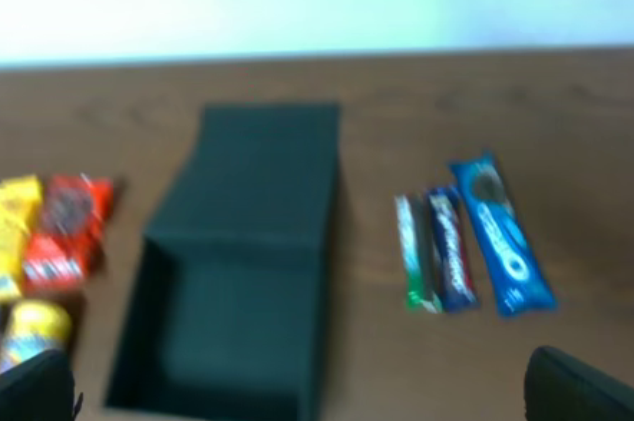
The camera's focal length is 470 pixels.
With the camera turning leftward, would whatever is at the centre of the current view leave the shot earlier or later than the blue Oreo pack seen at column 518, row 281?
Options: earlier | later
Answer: later
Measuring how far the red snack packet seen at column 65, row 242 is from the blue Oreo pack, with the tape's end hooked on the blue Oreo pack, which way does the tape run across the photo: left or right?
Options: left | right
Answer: left
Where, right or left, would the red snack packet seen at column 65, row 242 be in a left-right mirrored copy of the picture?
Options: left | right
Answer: right
